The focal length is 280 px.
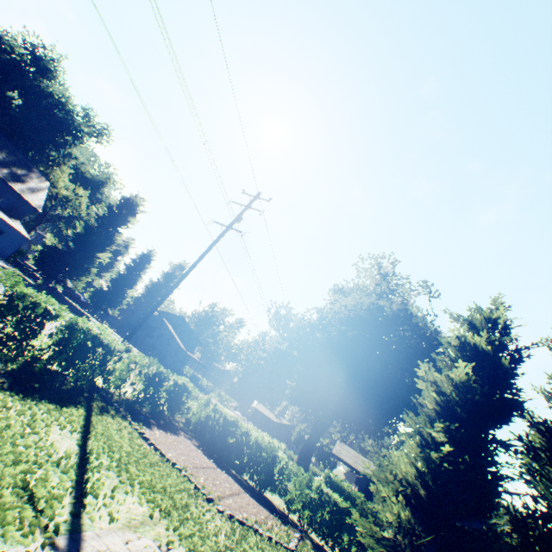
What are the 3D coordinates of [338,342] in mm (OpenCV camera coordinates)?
(5951, 6361, 26266)

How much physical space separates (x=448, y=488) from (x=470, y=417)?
249 centimetres

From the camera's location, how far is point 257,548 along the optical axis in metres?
6.97

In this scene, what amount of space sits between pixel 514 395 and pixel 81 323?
46.1 ft

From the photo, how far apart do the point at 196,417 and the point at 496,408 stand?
12.9 meters

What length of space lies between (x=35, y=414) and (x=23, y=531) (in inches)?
125

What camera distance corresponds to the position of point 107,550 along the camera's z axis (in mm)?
3773

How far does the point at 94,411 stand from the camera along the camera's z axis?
775 centimetres

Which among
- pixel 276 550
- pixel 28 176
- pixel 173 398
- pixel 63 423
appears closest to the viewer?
pixel 63 423

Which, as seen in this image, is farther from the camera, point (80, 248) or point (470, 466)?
point (80, 248)

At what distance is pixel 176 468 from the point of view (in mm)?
7969

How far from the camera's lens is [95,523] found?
4082 millimetres

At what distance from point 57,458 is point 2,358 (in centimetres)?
388

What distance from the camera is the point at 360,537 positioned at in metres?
8.69

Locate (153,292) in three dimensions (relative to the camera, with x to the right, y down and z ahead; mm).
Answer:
(-34679, 4746, 77875)

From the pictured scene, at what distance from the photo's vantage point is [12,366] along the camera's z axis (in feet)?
23.0

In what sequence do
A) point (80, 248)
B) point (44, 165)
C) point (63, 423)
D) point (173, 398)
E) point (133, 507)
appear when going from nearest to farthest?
point (133, 507)
point (63, 423)
point (173, 398)
point (80, 248)
point (44, 165)

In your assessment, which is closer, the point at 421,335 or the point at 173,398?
the point at 173,398

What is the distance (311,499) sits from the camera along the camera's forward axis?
1163 cm

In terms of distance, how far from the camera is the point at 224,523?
22.2ft

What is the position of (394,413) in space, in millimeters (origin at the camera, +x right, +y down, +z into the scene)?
(13193, 15304, 30703)

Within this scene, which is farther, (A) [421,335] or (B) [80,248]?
(B) [80,248]

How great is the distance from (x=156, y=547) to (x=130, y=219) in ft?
124
